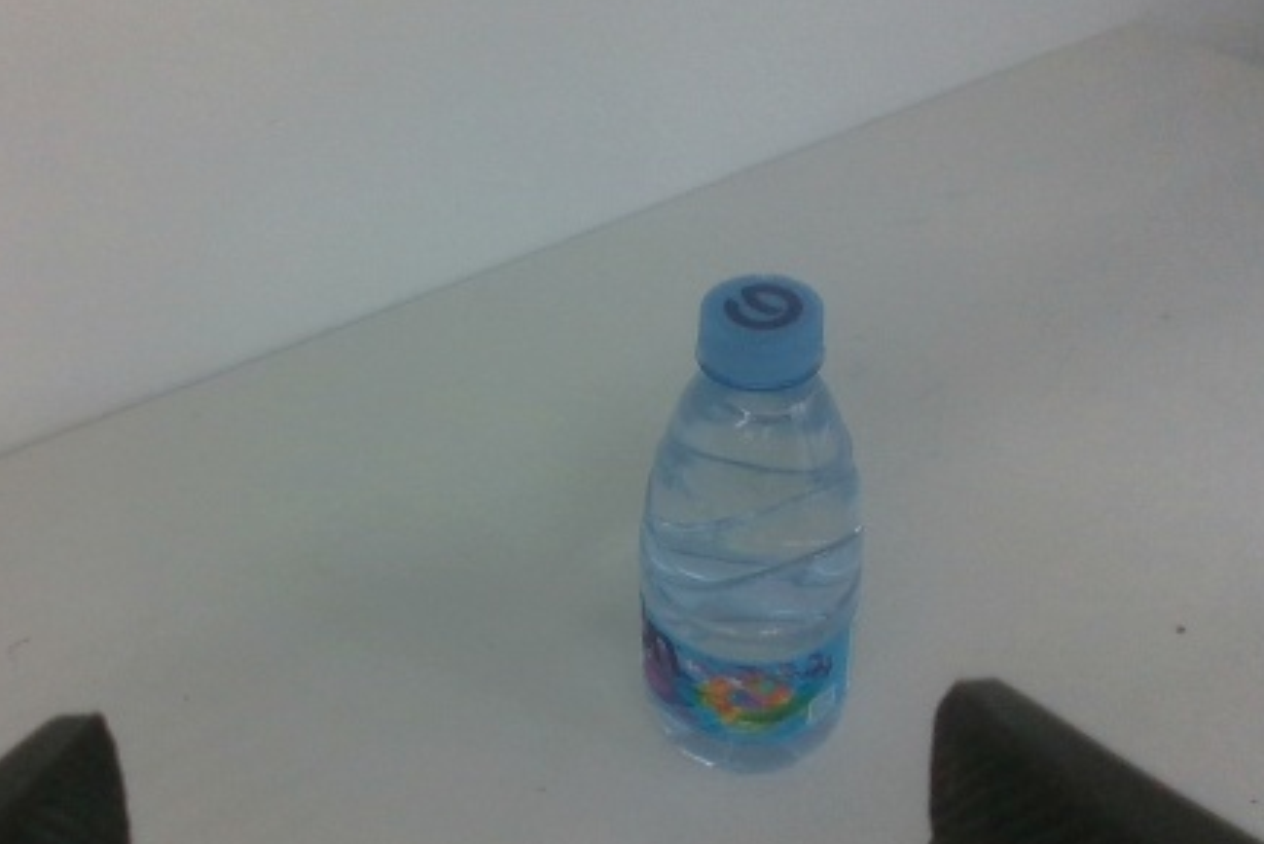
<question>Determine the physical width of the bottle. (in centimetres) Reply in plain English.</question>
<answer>About 5.9 cm.</answer>
